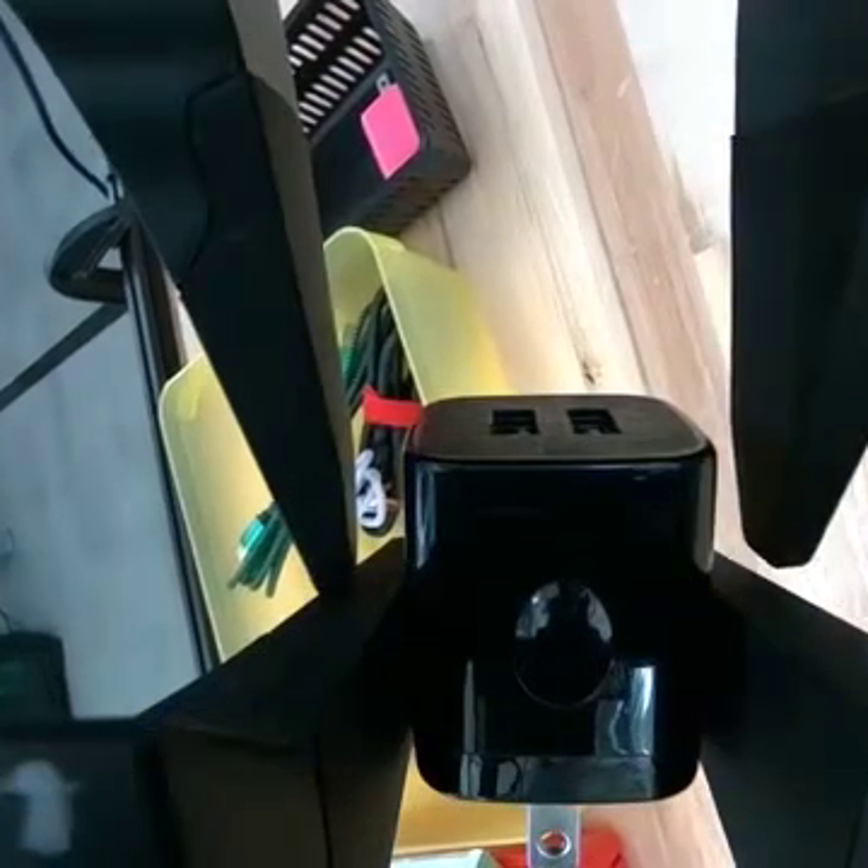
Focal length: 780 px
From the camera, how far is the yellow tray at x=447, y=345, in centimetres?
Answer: 33.3
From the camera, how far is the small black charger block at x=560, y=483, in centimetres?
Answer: 7.1
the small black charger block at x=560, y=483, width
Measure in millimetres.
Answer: 29
